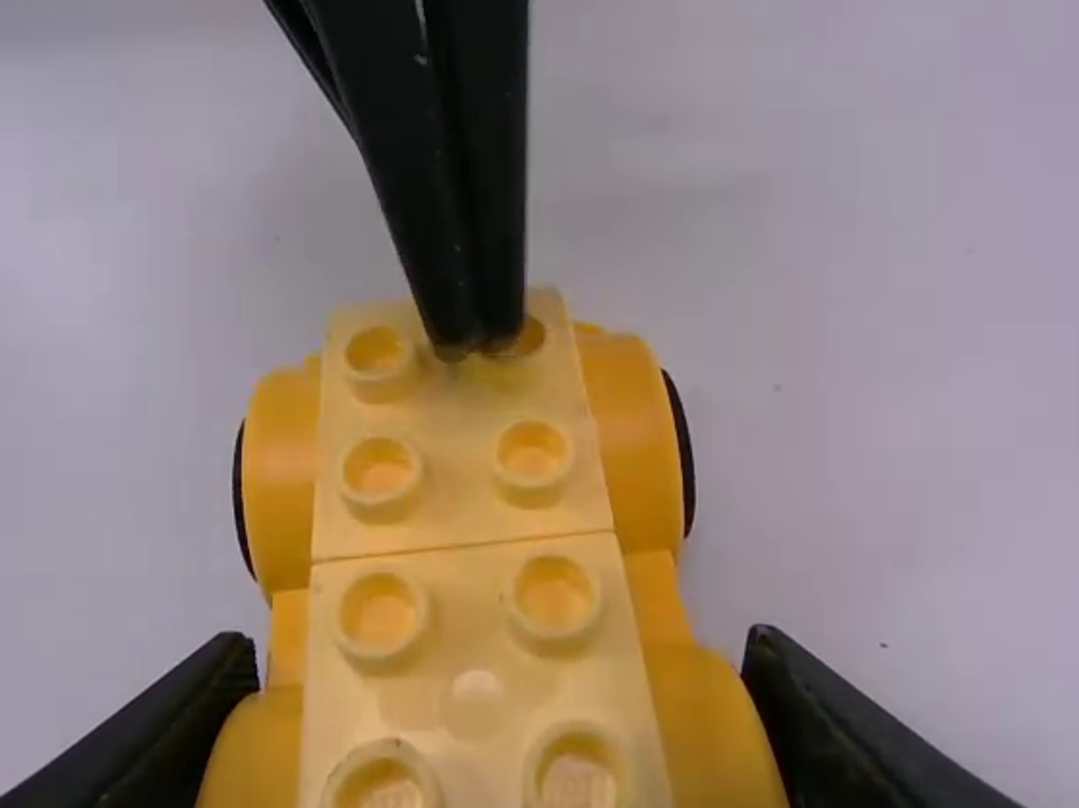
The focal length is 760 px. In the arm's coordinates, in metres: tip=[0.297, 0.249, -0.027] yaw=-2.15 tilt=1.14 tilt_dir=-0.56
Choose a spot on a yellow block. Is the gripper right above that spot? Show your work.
Yellow block: pixel (478, 704)
Going straight down, the gripper lands at: (497, 673)
Offset right in the image ≈ 0.000 m
Offset up in the image ≈ -0.012 m
Image right, in the arm's axes = (cos(yaw), sin(yaw)) = (cos(-2.15), sin(-2.15)) = (-0.547, -0.837)
Image up, in the arm's axes = (-sin(yaw), cos(yaw)) = (0.837, -0.547)
Move = offset right × image right + offset up × image up = 0.000 × (-0.547, -0.837) + (-0.012) × (0.837, -0.547) = (-0.010, 0.007) m
Target = tip + move = (0.297, 0.249) + (-0.010, 0.007) = (0.287, 0.256) m
Length of the move = √((-0.010)² + 0.007²) = 0.012 m
Lined up (within 0.02 m)? 0.012 < 0.02, so yes
